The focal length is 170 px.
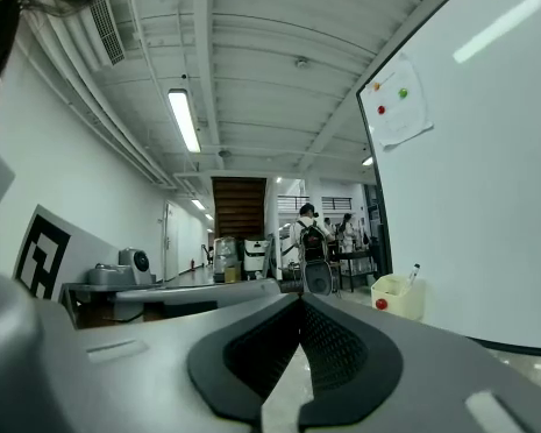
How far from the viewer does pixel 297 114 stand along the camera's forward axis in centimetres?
215.2

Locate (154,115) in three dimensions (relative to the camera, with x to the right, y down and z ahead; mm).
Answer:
(-1591, -1295, 2003)

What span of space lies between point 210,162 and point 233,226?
1701 millimetres

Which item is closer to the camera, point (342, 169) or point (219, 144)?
point (219, 144)

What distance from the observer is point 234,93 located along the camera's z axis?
1801mm

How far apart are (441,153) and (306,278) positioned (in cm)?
184.4

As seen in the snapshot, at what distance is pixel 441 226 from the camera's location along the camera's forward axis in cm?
28.6

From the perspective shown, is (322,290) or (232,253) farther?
(232,253)

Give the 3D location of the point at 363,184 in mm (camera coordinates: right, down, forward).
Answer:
(2004, -707, 3413)

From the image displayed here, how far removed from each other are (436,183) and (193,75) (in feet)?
7.124

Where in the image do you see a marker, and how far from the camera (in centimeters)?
[414,268], 31.8 centimeters

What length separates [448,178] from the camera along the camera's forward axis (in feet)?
0.863

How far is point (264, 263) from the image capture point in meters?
3.639

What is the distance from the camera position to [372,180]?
334.0 centimetres

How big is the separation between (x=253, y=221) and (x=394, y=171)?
4.078m

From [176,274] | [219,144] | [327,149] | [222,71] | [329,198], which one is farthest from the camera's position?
[176,274]

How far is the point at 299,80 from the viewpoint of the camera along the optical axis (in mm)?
1598

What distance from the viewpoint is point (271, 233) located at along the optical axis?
3.669 metres
